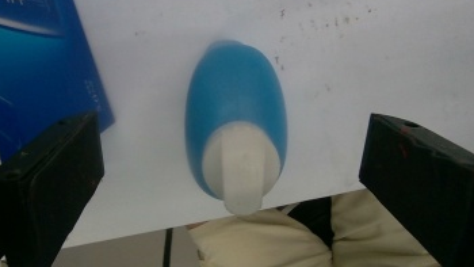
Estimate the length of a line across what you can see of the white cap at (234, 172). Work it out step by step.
Actual size: about 3.2 cm
Edges: (213, 190), (270, 142)
Size in the image = sqrt((270 - 213)^2 + (190 - 142)^2) = 75 px
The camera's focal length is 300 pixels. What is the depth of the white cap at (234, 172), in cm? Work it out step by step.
Depth = focal length * actual size / size in the image = 300 * 3.2 / 75 = 12.8 cm
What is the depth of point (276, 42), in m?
0.31
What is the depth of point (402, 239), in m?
0.41
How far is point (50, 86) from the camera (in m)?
0.21
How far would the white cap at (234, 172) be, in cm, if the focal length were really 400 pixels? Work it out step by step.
Depth = focal length * actual size / size in the image = 400 * 3.2 / 75 = 17.1 cm
